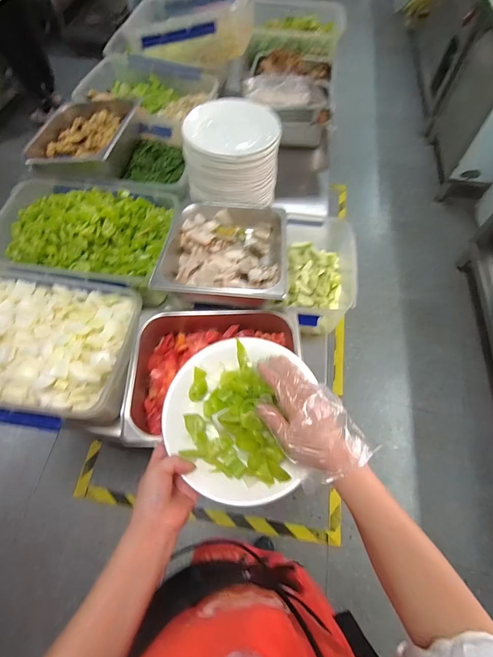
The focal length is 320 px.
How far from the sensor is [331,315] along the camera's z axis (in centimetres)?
81.4

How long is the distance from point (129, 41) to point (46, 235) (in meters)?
0.950

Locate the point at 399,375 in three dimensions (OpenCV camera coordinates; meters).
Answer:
(0.870, 0.266, 1.847)

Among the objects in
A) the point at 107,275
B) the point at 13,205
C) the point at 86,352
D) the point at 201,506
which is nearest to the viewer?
the point at 86,352

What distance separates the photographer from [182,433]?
0.504 m

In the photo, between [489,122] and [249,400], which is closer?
[249,400]

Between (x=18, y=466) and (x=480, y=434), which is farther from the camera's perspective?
(x=18, y=466)

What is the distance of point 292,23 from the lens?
1501 millimetres

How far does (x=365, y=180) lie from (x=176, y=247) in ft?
6.957

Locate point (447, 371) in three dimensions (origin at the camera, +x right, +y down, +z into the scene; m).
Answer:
(1.106, 0.237, 1.783)

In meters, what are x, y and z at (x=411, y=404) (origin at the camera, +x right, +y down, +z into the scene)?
(0.879, 0.402, 1.723)

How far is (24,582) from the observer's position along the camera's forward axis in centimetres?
153.1

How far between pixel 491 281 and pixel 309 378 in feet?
6.111

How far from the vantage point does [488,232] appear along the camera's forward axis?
72.70 inches

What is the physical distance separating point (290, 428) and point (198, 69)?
4.539 feet

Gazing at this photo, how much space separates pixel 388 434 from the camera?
1612mm

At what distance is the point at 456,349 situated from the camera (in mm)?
1847

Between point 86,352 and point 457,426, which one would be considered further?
point 457,426

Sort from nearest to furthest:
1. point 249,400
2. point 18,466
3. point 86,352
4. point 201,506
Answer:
point 249,400 < point 86,352 < point 201,506 < point 18,466

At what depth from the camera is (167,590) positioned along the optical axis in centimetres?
57.9

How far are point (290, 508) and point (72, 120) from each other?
1.742 meters

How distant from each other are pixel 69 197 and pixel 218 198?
40.4 cm

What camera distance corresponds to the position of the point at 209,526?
145.3cm
